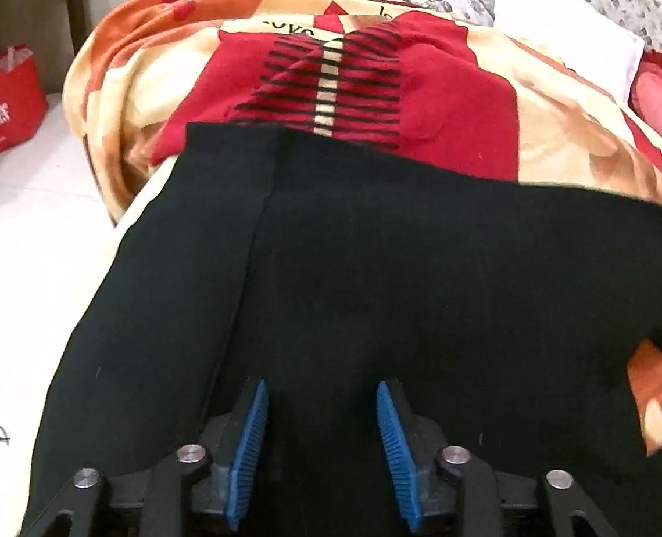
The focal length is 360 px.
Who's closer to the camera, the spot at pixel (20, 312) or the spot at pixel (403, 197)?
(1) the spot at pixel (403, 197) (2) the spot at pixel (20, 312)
1
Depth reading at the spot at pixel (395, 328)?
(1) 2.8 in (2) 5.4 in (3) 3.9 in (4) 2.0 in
2
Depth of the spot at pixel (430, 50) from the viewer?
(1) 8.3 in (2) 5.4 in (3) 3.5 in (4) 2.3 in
1
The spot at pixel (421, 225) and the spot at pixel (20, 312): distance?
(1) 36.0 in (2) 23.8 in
1
